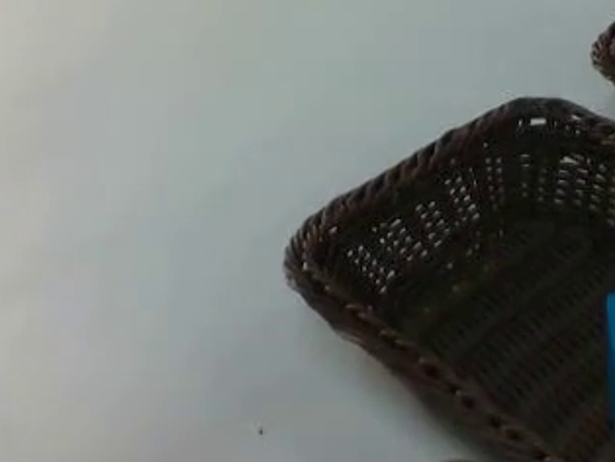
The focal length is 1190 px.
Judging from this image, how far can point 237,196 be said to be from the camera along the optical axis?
0.706 m

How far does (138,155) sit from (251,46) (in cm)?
13.5

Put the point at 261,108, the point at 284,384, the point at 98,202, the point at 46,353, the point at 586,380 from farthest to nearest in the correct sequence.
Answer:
the point at 261,108, the point at 98,202, the point at 46,353, the point at 284,384, the point at 586,380

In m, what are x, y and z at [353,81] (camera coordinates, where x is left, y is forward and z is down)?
(-0.030, 0.787, -0.099)

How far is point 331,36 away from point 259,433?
359 millimetres

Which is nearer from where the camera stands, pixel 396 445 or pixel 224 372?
pixel 396 445

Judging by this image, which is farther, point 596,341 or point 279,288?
point 279,288

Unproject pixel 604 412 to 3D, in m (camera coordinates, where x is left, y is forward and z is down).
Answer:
(-0.132, 0.526, 0.081)

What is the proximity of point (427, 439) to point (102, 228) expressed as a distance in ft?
0.824

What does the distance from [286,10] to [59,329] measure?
333 mm

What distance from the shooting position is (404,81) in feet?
2.557

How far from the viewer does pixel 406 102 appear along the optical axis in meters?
0.759

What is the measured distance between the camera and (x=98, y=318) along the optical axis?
64.1 cm

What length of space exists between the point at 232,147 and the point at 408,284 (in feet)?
0.636

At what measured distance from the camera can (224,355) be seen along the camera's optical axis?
0.606 m

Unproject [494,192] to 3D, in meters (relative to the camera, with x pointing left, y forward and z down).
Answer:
(-0.099, 0.627, -0.020)

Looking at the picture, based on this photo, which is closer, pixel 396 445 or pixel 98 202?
pixel 396 445

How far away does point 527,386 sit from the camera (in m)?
0.544

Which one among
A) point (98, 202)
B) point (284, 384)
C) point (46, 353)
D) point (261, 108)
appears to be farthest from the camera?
point (261, 108)

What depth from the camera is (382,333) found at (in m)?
0.513

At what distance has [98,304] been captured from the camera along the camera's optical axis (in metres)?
0.650

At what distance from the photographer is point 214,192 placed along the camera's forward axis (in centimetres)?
71.2

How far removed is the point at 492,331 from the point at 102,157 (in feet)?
0.978
